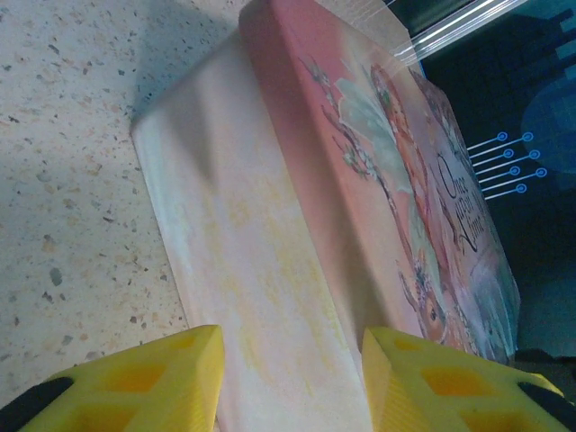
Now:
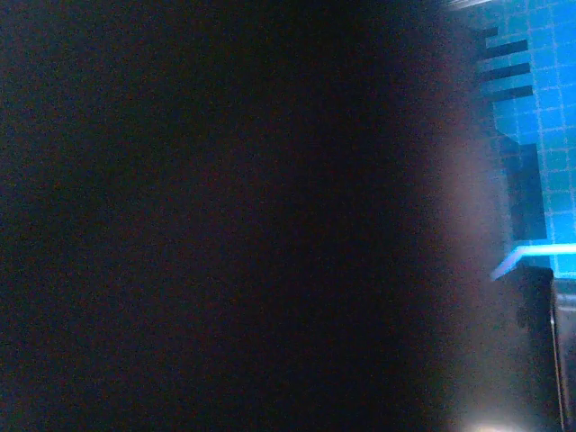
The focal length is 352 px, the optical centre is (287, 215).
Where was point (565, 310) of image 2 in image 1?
out of view
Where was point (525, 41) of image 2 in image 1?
out of view
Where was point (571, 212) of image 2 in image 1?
out of view
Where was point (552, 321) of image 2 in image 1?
out of view
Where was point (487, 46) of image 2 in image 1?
[564, 30]
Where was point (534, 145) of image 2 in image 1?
out of view
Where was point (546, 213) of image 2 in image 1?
out of view
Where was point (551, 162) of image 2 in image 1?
out of view
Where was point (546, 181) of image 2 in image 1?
out of view
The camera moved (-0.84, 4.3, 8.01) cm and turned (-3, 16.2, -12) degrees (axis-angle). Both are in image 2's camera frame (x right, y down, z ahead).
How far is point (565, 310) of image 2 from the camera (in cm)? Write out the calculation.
Same point in image 1: out of view, so can't triangulate
Estimated depth ~ 10.8 cm
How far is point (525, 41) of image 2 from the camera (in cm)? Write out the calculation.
Same point in image 1: out of view, so can't triangulate
Estimated depth ~ 64.4 cm
